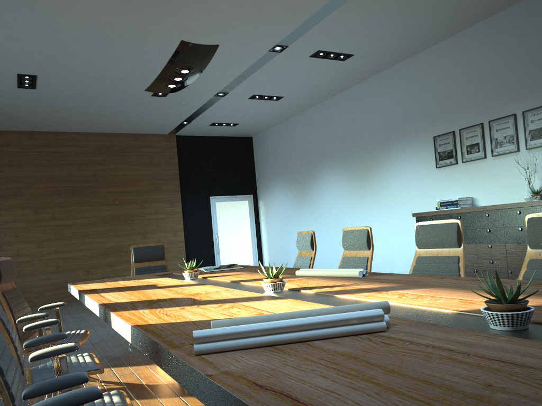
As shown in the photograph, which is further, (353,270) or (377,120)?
(377,120)

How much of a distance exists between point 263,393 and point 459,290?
146 centimetres

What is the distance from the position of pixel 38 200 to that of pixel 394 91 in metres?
7.49

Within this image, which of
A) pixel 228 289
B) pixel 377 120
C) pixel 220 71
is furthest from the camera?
pixel 377 120

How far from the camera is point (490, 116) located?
625cm

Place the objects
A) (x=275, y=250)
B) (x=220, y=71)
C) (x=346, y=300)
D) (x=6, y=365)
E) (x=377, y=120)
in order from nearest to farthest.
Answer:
(x=6, y=365) → (x=346, y=300) → (x=220, y=71) → (x=377, y=120) → (x=275, y=250)

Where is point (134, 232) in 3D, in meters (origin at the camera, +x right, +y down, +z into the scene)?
(-3.16, 0.18, 10.85)

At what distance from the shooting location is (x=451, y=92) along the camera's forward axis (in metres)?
6.78

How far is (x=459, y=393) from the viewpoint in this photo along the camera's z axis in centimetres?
92

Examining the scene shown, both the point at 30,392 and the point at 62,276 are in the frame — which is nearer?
the point at 30,392

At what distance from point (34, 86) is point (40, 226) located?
3660 millimetres

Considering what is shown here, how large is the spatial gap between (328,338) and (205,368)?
0.41 meters

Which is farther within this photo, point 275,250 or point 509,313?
point 275,250

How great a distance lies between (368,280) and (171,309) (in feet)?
3.95

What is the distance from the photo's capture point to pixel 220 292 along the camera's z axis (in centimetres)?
288

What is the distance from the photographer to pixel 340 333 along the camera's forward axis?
4.76 ft

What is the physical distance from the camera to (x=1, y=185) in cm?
965

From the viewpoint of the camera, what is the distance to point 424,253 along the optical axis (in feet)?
11.7

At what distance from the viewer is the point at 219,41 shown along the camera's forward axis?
6203 millimetres

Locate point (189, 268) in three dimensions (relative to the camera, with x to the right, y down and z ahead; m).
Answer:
(-0.70, 0.38, 4.04)

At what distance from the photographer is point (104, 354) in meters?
4.93

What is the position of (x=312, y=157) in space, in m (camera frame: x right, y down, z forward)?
(0.89, -1.45, 10.06)

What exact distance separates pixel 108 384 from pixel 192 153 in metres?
8.47
